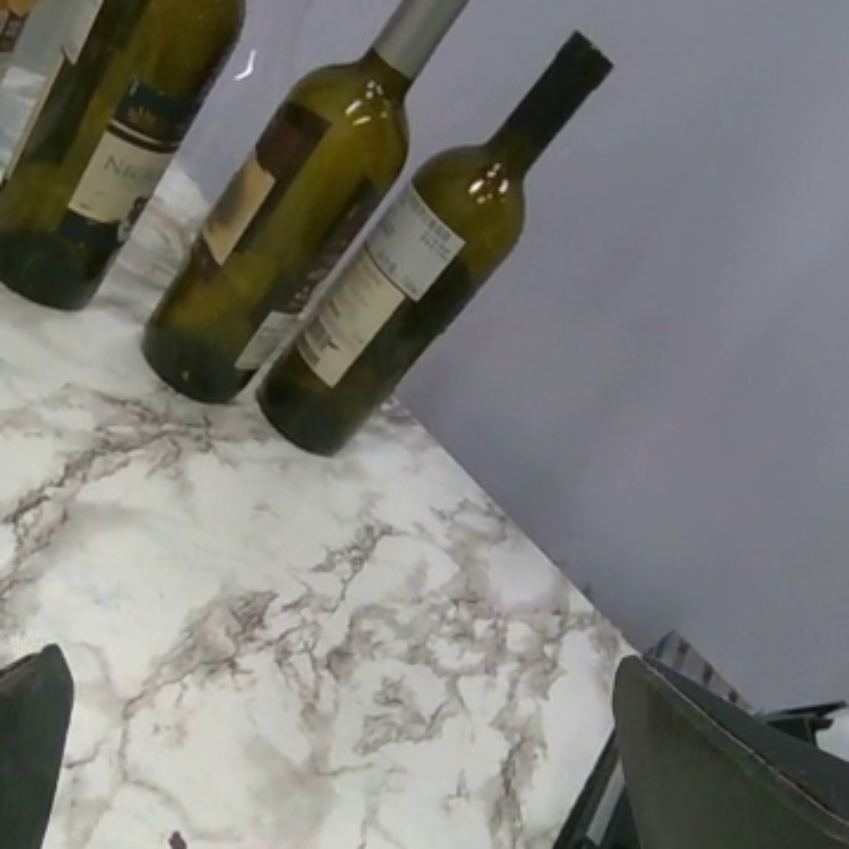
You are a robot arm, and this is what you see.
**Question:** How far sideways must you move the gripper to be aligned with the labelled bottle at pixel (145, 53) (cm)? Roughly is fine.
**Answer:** 11 left

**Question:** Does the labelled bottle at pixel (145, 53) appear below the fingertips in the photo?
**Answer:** no

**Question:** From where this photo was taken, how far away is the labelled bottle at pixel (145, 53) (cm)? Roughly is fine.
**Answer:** 46

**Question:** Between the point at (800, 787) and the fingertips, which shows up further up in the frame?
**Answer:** the fingertips

